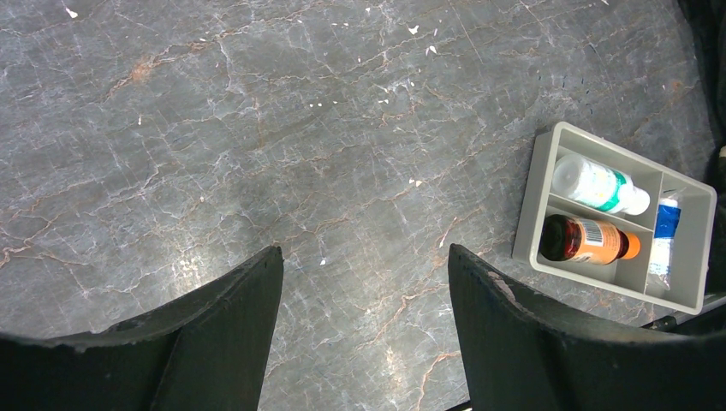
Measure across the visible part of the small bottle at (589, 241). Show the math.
Physical size ≈ 3.9 cm
Endpoints: (587, 262), (593, 220)
Size in the image = √((593 - 587)² + (262 - 220)²) = 42 px
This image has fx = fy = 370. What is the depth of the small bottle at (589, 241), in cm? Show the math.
Distance = focal length · physical size / size in the image = 370 · 3.9 / 42 = 34.4 cm
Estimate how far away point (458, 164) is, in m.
0.351
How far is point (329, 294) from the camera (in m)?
0.309
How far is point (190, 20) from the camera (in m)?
0.285
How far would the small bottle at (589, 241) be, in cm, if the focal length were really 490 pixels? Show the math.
Distance = focal length · physical size / size in the image = 490 · 3.9 / 42 = 45.5 cm
